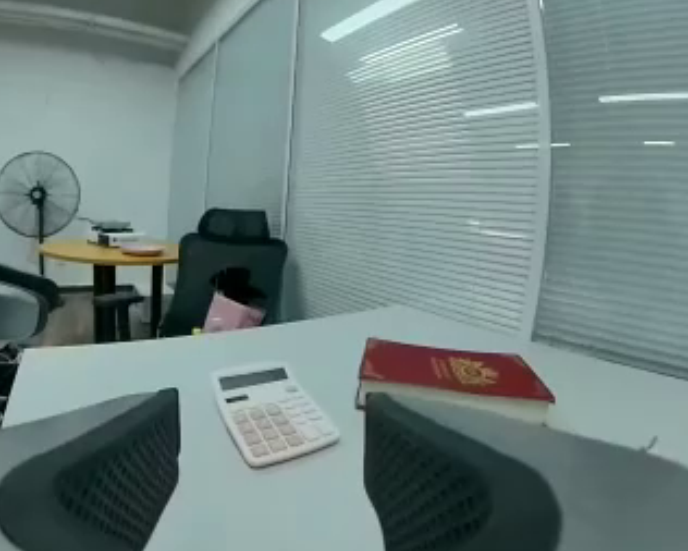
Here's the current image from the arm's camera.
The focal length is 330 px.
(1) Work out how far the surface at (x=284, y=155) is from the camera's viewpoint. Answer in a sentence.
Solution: In camera coordinates, the surface at (x=284, y=155) has a depth of 1.58m.
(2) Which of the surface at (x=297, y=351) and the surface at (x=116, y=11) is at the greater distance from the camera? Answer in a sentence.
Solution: Of the pair the surface at (x=297, y=351) and the surface at (x=116, y=11), the one farther out is the surface at (x=116, y=11).
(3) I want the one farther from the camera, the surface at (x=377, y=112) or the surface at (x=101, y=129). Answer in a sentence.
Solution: In terms of distance to the camera, between the surface at (x=377, y=112) and the surface at (x=101, y=129) the larger belongs to the surface at (x=101, y=129).
